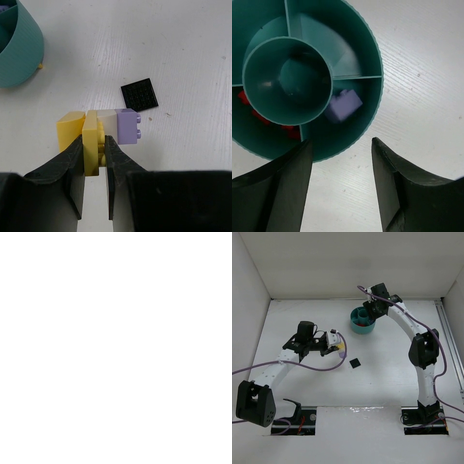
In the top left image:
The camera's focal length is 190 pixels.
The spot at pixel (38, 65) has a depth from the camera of three hundred twenty millimetres.
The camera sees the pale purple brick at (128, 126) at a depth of one hundred eighty-two millimetres.
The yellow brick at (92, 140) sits one hundred sixteen millimetres from the camera.
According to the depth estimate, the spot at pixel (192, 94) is two hundred ninety-one millimetres from the camera.
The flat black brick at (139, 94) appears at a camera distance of three hundred millimetres.
